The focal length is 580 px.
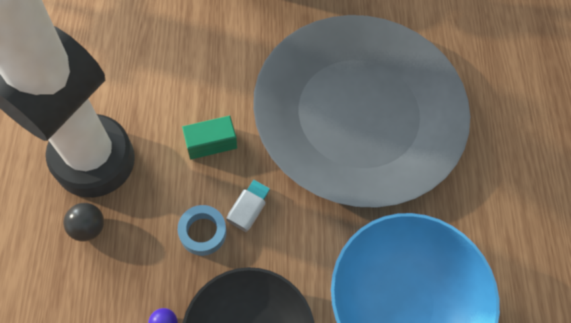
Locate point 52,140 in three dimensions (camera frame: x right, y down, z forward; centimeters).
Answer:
(-21.7, -2.0, 54.1)

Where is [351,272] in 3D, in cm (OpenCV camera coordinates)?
(6.7, 11.3, 58.9)

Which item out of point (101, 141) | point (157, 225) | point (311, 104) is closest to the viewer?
point (101, 141)

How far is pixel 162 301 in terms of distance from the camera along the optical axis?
1.929 feet

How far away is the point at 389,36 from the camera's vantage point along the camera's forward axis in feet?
2.330

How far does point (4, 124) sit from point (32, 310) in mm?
217

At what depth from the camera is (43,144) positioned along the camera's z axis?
650 millimetres

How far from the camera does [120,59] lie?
69.8 cm

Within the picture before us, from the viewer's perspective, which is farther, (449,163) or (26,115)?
(449,163)

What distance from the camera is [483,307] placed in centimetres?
56.6

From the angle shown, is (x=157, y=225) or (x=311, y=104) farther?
(x=311, y=104)

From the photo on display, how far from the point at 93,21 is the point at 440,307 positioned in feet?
1.725

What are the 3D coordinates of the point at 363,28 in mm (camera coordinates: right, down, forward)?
(96, -163, 712)

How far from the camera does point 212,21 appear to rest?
72.7cm

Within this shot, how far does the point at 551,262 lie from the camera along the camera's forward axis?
62.4cm

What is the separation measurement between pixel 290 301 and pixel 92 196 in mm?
238

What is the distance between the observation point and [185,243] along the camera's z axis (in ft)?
1.947

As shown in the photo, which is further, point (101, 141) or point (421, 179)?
point (421, 179)

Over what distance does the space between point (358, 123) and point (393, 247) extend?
0.153 meters

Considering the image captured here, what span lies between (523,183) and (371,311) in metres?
0.234

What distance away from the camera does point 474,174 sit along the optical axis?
661 millimetres

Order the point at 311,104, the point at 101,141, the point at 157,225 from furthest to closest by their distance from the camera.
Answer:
the point at 311,104, the point at 157,225, the point at 101,141

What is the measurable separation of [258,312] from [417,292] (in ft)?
0.542
